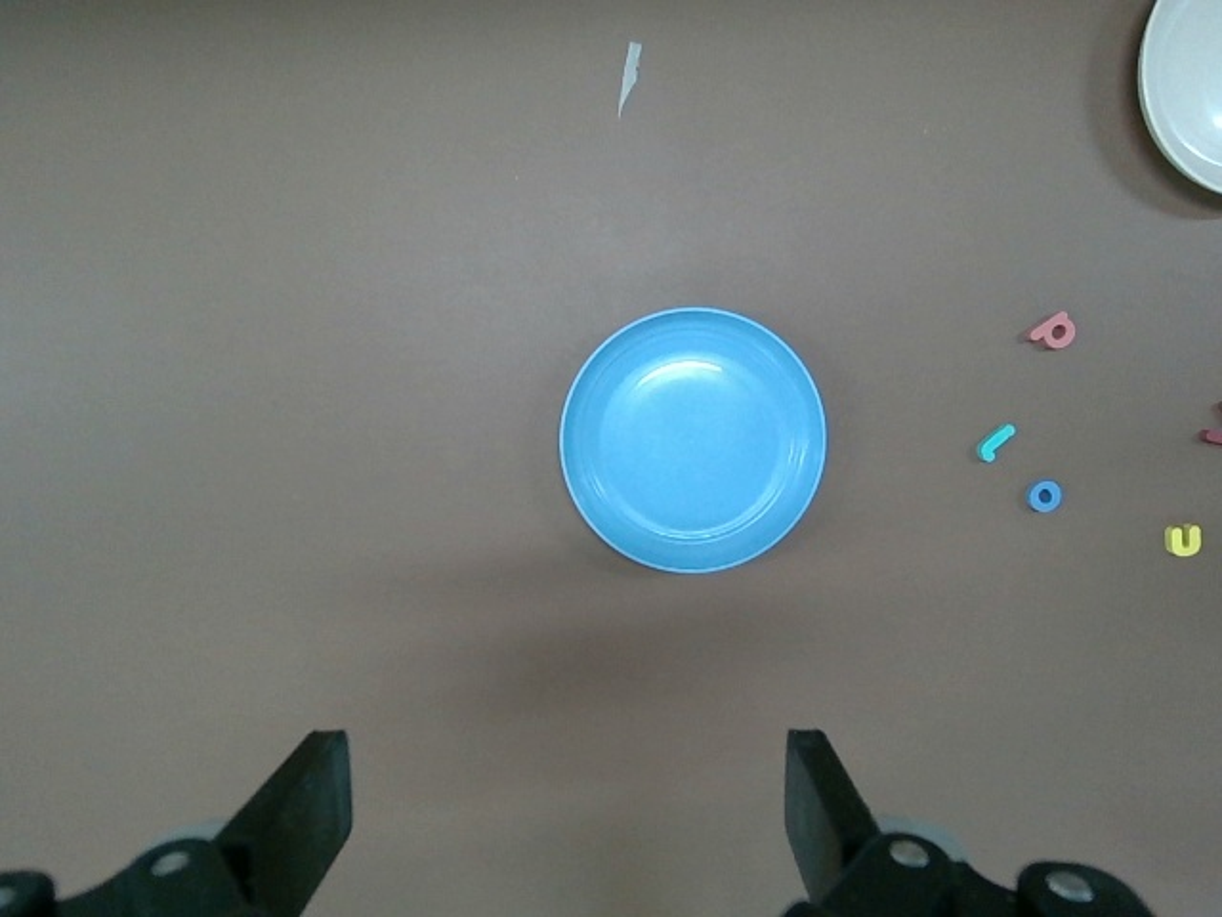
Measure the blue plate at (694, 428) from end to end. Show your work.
Actual size ≈ 19.7 cm
Opposite edges: (560, 440), (825, 440)
Size in pixels = 825 − 560 = 265 px
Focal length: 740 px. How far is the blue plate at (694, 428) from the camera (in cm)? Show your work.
Depth = focal length × actual size ÷ size in pixels = 740 × 19.7 ÷ 265 = 55.0 cm
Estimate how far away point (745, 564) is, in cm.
58.3
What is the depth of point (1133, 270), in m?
0.563
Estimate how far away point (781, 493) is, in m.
0.564
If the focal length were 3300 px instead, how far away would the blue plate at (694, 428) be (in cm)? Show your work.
Depth = focal length × actual size ÷ size in pixels = 3300 × 19.7 ÷ 265 = 245.3 cm
